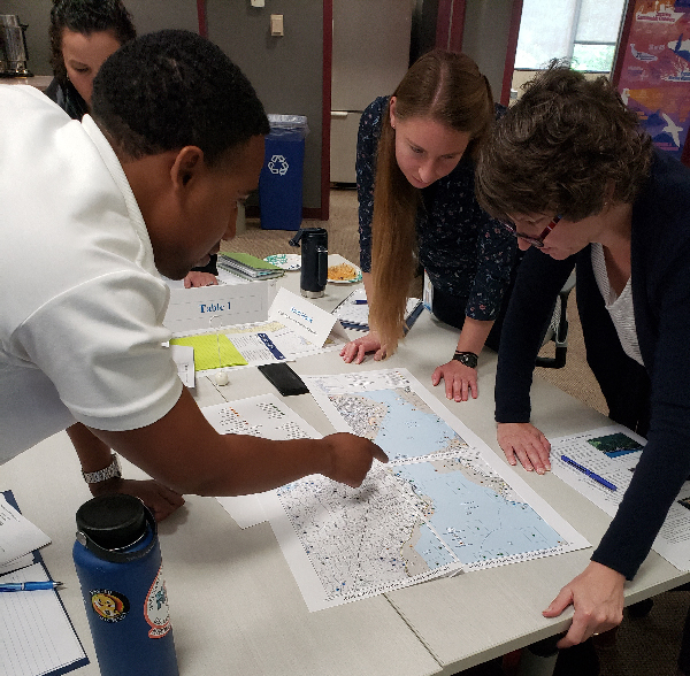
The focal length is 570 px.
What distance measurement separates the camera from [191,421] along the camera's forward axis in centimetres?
60

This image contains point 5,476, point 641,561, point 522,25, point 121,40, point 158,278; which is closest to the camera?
point 158,278

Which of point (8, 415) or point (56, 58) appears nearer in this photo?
point (8, 415)

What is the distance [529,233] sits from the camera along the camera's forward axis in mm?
903

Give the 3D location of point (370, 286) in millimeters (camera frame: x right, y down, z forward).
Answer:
(69, -137, 1537)

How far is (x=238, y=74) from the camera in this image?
0.62m

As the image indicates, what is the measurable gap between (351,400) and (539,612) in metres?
0.55

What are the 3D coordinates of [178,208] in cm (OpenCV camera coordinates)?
(-18, -14, 62)

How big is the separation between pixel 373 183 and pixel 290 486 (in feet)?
2.98

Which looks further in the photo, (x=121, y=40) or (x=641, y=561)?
(x=121, y=40)

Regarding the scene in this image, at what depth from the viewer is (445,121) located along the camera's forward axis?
1.19m

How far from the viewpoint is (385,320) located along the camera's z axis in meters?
1.38

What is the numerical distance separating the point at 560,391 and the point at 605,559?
0.56m

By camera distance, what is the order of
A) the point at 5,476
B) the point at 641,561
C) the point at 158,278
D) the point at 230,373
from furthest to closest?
the point at 230,373 > the point at 5,476 > the point at 641,561 > the point at 158,278

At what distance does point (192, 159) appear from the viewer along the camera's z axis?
1.94 feet

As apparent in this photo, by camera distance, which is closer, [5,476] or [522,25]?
[5,476]

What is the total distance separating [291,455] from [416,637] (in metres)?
0.26

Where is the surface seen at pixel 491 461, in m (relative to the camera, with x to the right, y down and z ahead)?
(0.25, 0.21, 0.99)

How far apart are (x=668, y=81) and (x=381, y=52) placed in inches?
98.3

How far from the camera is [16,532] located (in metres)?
0.78

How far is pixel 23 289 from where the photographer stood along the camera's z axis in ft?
1.56

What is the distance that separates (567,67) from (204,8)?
12.4 feet

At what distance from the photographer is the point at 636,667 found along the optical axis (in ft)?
4.75
